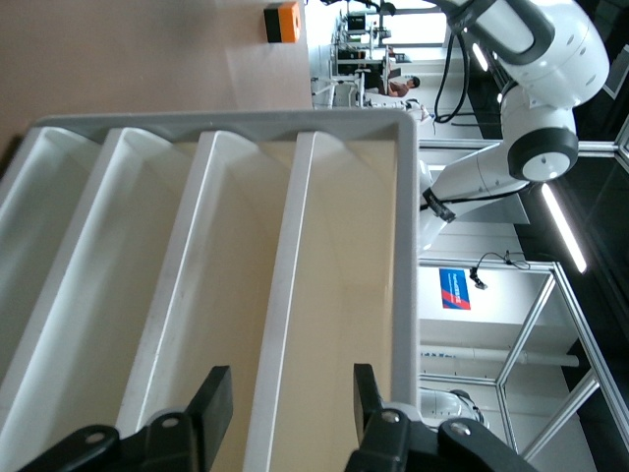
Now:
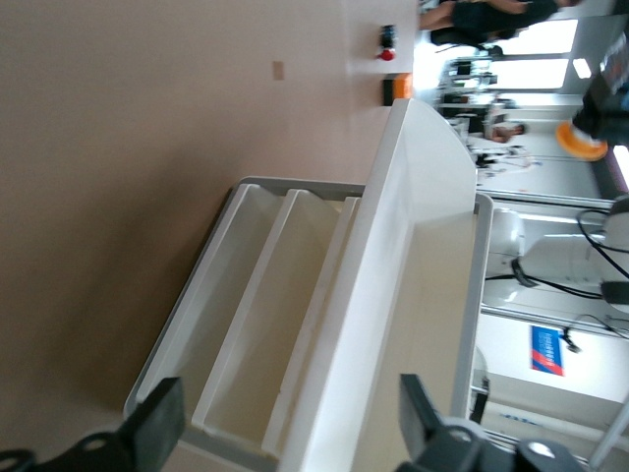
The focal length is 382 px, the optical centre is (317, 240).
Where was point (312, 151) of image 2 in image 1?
[173, 91]
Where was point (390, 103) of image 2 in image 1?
[278, 39]
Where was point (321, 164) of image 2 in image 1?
[192, 110]
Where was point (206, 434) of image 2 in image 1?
out of view
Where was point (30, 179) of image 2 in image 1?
out of view
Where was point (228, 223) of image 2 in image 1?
[13, 192]
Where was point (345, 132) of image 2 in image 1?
[221, 70]
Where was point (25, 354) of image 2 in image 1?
out of view
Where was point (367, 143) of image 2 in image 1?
[254, 88]
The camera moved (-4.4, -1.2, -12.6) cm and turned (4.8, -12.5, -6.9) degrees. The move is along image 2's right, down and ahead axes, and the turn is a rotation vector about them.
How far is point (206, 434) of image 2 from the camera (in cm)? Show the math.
Same point in image 1: out of view, so can't triangulate
Depth ≈ 31.7 cm
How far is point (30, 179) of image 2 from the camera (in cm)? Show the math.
Same point in image 1: out of view, so can't triangulate
Depth ≈ 25.0 cm
